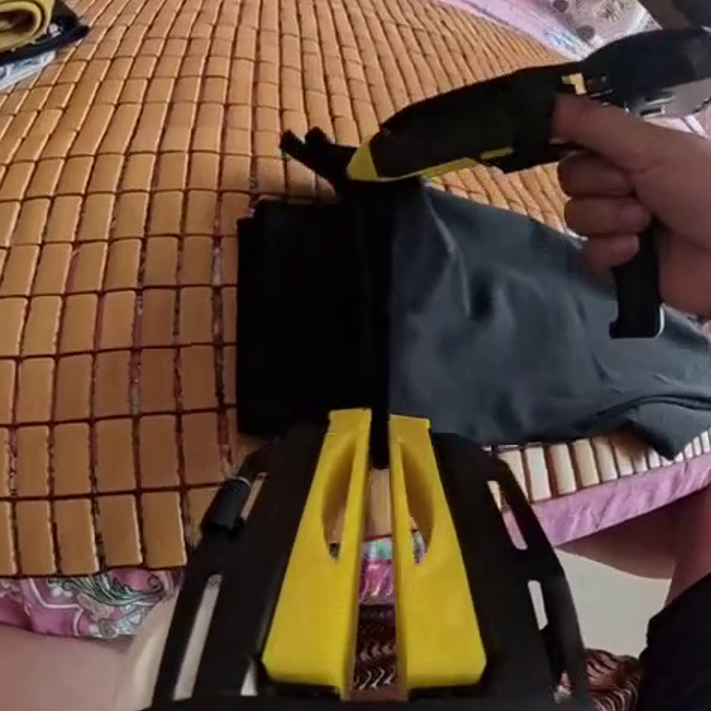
Let me know the depth of point (x=698, y=627). [cm]
22.7 centimeters.
Report the depth value at point (x=453, y=593). [cm]
6.6 centimeters.
does the camera sit more than 10 centimeters from point (x=98, y=412)
Yep.
What's the depth of point (x=209, y=472) in this frame in cm?
19.5 centimeters.
what depth is point (x=520, y=358) at
[cm]
27.3 centimeters.
What's the depth to point (x=33, y=573) in cm?
15.2 centimeters.
depth of point (x=420, y=32)
[cm]
48.6 centimeters.
How far is point (x=209, y=472) from point (x=33, y=573) in cm?
10.4 centimeters.
